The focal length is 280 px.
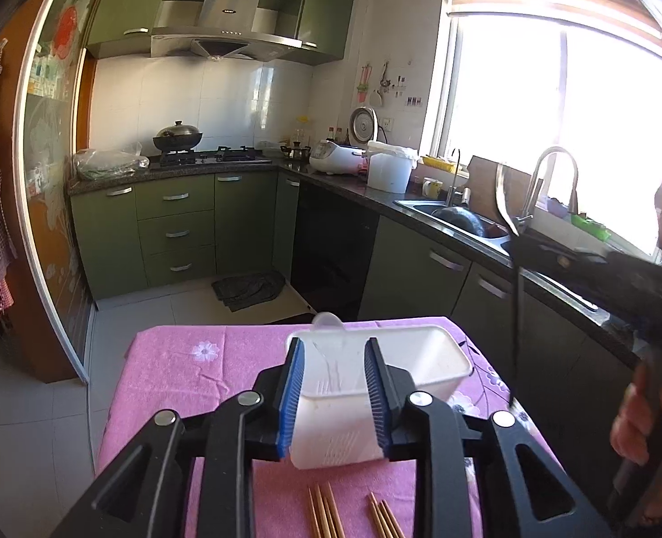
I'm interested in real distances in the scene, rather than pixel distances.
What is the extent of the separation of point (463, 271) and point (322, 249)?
2.466ft

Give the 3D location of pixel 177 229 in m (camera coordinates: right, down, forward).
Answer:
(-0.875, -0.233, 1.400)

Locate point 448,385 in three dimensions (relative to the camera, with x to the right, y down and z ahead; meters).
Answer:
(0.090, 0.089, 0.185)

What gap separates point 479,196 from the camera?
1.12 metres

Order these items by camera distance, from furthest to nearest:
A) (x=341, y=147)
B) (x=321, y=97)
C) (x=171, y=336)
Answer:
(x=321, y=97), (x=341, y=147), (x=171, y=336)

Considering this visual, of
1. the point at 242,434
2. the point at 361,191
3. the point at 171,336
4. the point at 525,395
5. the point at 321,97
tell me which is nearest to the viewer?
the point at 242,434

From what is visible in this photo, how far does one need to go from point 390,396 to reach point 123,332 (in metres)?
1.64

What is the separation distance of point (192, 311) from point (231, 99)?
1.51 m

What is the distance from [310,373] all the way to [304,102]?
7.652ft

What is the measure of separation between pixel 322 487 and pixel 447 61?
1860mm

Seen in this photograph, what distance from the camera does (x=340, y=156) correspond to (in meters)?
1.33

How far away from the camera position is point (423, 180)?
128.2 centimetres

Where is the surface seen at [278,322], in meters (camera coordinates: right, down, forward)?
(-0.293, 0.298, 1.514)

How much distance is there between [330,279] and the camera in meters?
1.36

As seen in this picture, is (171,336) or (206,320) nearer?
(171,336)

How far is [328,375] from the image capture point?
0.598 ft

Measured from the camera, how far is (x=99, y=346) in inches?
41.26

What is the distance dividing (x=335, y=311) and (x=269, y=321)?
0.40 metres

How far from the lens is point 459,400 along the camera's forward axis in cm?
34.0

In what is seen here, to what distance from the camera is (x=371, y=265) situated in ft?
3.56

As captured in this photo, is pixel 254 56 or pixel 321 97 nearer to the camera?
pixel 254 56

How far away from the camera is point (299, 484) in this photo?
0.718 ft

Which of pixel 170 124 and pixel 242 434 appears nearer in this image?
pixel 242 434
